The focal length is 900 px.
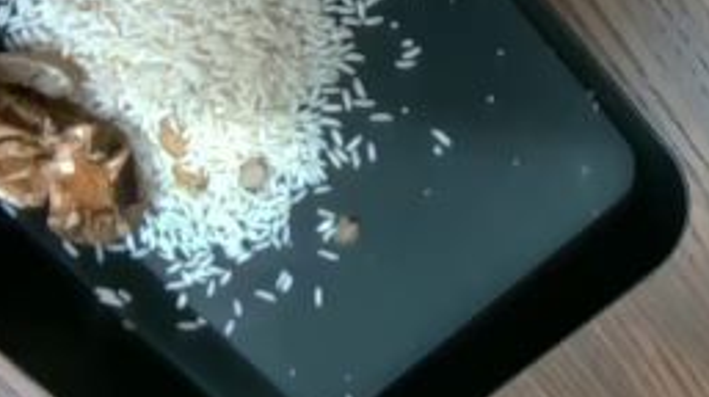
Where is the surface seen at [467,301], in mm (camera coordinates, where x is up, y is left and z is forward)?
(-35, -38, 302)

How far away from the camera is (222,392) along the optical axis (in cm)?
32.8

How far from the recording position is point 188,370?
0.327 m

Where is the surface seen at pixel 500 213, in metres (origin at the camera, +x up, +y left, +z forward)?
(-0.005, -0.048, 0.290)

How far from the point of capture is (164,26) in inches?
11.31

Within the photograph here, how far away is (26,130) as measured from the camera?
28.9 centimetres

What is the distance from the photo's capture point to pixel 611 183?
281 millimetres

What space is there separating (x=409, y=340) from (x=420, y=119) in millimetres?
77

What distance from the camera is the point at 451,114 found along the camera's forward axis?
28.4 cm

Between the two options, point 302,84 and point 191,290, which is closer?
point 302,84

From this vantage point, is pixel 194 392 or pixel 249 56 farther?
pixel 194 392

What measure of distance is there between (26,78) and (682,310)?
0.218 meters

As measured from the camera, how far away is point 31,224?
12.48 inches

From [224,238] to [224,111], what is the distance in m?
0.042

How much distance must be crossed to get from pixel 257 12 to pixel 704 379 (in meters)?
0.191

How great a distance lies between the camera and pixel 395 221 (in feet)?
0.975

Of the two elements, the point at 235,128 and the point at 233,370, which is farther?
the point at 233,370

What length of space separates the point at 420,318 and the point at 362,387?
0.034 m

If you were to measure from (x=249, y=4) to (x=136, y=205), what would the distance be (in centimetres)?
7.4

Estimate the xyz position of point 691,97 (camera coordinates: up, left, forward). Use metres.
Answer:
(0.032, -0.106, 0.271)

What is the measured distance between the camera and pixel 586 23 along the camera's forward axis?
10.64 inches
